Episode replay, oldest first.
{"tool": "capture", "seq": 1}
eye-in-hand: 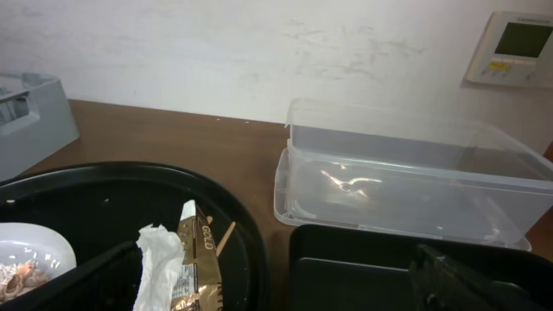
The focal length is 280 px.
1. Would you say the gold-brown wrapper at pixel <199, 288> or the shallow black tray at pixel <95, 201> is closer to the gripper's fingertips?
the gold-brown wrapper
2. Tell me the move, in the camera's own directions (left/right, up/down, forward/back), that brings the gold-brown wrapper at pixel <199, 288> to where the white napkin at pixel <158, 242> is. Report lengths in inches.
left 1.3 inches, then up 1.4 inches, then forward 0.0 inches
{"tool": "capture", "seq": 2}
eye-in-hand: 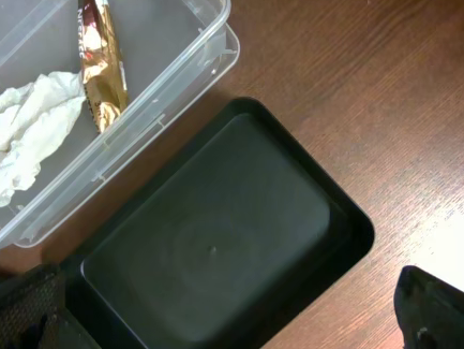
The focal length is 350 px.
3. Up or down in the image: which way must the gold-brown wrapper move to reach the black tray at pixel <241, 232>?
down
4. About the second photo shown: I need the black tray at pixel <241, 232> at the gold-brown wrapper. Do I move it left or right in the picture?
left
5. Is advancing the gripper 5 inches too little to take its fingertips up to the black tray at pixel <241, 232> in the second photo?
yes
